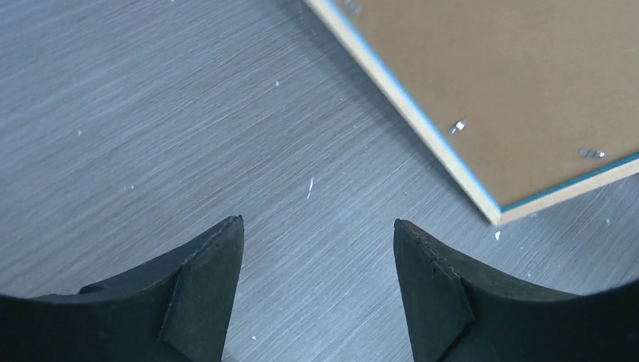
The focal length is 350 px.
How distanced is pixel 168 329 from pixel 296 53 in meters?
0.375

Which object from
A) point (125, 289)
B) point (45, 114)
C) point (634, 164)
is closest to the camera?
point (125, 289)

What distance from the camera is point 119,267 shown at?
1.046 ft

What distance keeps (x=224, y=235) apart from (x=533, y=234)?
1.455ft

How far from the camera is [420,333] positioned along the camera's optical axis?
10.8cm

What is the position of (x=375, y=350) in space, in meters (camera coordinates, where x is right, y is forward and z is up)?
(0.057, 0.356, -0.174)

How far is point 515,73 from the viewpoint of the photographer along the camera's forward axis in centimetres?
31.5

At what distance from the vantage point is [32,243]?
1.004 feet

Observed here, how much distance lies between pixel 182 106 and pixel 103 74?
81mm

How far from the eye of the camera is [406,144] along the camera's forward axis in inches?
16.16

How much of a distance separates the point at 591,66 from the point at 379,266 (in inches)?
10.24

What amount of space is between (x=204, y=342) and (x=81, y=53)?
36.5 cm

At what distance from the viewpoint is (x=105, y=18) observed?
14.17 inches

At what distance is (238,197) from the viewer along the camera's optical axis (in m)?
0.357

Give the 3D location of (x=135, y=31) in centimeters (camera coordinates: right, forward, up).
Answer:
(-19.3, 36.5, 15.6)

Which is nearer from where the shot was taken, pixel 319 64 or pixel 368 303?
pixel 368 303

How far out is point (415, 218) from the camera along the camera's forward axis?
394mm

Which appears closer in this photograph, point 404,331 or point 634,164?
point 634,164

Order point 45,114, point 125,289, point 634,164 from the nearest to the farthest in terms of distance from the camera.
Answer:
point 125,289 → point 634,164 → point 45,114

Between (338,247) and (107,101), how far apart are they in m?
0.275

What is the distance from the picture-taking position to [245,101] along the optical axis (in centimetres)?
37.9

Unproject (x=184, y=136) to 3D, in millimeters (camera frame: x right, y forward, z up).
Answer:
(-137, 356, 45)
